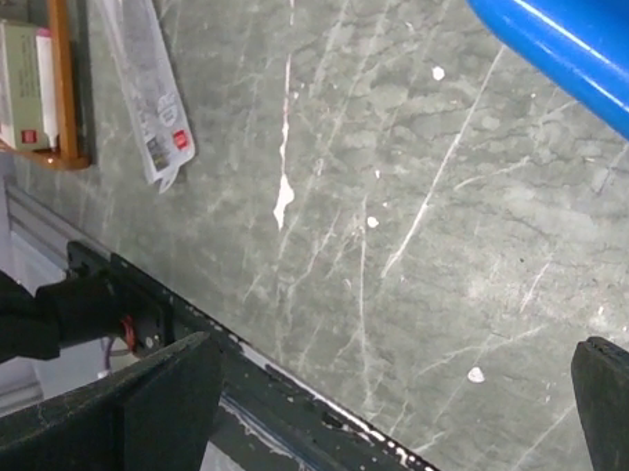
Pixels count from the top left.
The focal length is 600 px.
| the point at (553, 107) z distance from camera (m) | 0.256 |
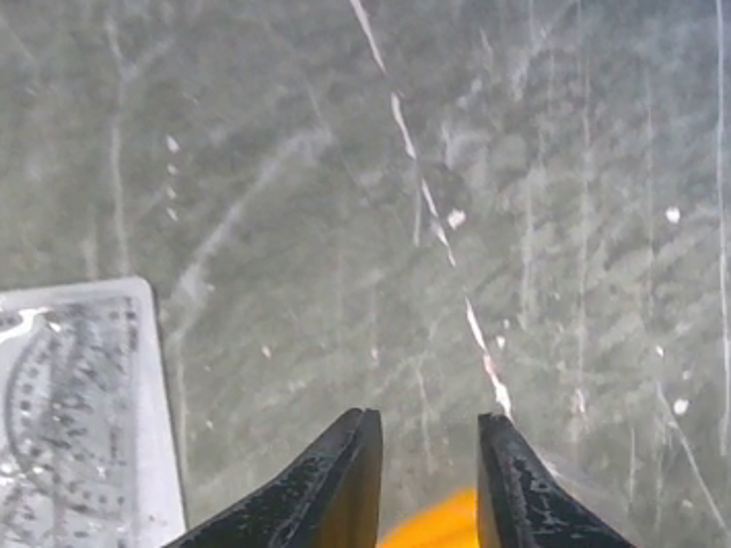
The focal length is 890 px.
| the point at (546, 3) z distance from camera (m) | 0.439 |
